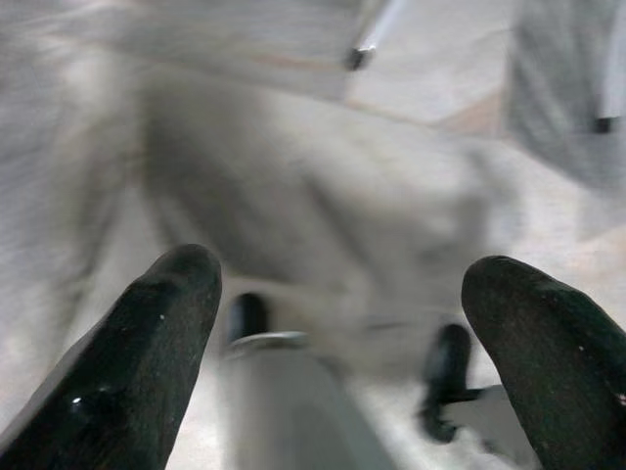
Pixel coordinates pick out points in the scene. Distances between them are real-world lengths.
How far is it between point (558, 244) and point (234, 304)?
0.591 m

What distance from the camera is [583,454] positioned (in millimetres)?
63

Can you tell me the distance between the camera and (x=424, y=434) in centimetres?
64.1

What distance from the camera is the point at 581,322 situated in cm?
6.6

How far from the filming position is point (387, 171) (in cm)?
68.3

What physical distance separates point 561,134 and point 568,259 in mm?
243

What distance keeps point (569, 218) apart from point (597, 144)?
0.559ft

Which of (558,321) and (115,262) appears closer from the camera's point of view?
(558,321)

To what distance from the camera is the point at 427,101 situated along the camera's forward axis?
0.702m

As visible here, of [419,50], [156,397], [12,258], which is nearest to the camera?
[156,397]

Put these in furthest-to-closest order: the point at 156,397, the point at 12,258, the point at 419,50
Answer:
the point at 419,50 → the point at 12,258 → the point at 156,397

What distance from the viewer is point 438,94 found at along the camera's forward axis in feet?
2.325

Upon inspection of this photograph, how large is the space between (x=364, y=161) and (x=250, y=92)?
232 millimetres

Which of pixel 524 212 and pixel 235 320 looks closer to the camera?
pixel 235 320

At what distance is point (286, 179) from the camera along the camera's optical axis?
668 millimetres

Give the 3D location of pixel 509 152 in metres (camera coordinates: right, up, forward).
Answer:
(0.348, 0.149, 0.735)

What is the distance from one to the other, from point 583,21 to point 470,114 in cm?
34.6

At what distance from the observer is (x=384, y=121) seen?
2.238ft

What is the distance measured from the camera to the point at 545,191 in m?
0.742

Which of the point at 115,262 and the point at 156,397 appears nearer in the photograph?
the point at 156,397

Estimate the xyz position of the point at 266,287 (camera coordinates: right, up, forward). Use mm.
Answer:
(-88, -89, 643)

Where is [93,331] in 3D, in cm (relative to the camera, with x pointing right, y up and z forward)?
(-3.6, -1.6, 6.2)
